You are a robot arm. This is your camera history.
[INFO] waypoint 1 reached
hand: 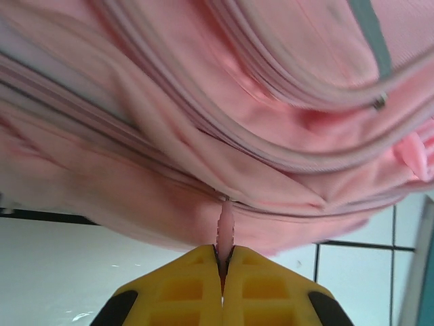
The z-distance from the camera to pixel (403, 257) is 25 cm.
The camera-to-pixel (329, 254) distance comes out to 21 cm.
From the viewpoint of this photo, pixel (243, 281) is 7 cm away.
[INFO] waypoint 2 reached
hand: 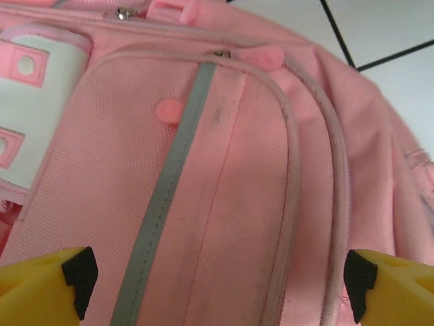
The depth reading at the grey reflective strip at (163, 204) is 13 cm.
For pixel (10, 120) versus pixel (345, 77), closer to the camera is pixel (345, 77).
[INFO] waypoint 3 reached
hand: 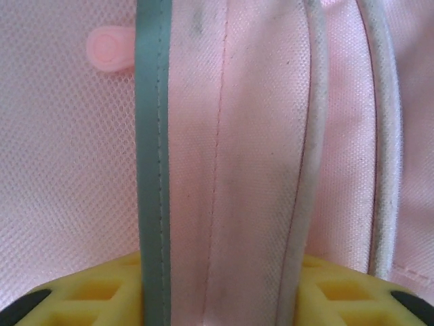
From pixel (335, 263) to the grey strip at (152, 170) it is 6 cm.
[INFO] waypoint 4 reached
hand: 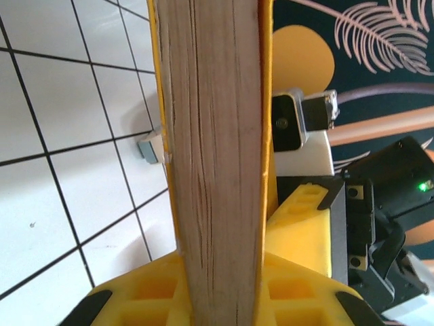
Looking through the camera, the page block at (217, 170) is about 5 cm away.
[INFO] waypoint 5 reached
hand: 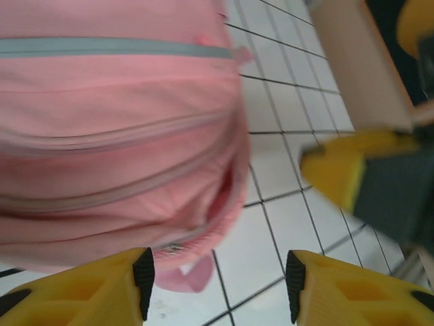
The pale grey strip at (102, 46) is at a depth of 16 cm.
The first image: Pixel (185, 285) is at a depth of 7 cm.
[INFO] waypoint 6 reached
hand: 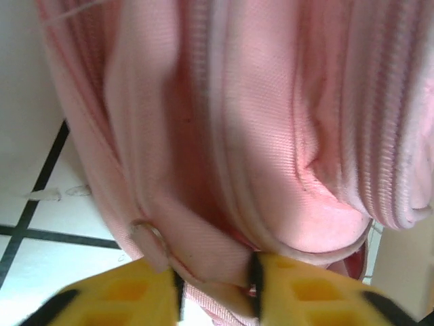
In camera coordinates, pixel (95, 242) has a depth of 12 cm.
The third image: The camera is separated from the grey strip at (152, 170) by 6 cm.
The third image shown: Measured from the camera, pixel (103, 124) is 8 cm away.
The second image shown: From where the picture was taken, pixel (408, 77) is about 19 cm away.
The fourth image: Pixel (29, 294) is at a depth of 23 cm.
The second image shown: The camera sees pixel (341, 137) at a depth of 14 cm.
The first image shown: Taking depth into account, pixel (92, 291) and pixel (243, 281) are 10 cm apart.
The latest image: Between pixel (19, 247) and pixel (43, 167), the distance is 3 cm.
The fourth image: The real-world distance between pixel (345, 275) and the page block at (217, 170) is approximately 14 cm.
